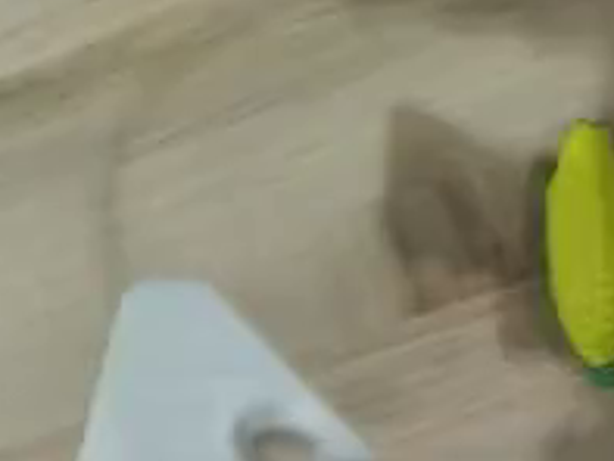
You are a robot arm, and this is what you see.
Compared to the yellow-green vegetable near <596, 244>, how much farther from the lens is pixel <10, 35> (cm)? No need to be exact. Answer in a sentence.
Along the depth axis, pixel <10, 35> lies beyond the yellow-green vegetable near <596, 244> by 8 cm.
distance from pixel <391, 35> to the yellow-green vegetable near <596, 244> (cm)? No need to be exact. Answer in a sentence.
The direct distance between pixel <391, 35> and the yellow-green vegetable near <596, 244> works out to 12 cm.
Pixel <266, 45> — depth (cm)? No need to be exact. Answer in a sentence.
In this image, the depth of pixel <266, 45> is roughly 45 cm.
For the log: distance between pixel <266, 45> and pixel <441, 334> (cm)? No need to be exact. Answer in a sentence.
The segment joining pixel <266, 45> and pixel <441, 334> has a length of 13 cm.
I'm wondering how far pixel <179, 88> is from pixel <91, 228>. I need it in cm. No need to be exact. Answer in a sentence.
The estimated distance from pixel <179, 88> to pixel <91, 228> is 7 cm.
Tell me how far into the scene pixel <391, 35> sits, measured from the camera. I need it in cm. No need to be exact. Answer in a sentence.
The z-distance from the camera to pixel <391, 35> is 44 cm.
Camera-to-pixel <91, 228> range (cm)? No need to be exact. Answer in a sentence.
The depth of pixel <91, 228> is 46 cm.
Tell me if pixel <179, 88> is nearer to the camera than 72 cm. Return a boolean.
True
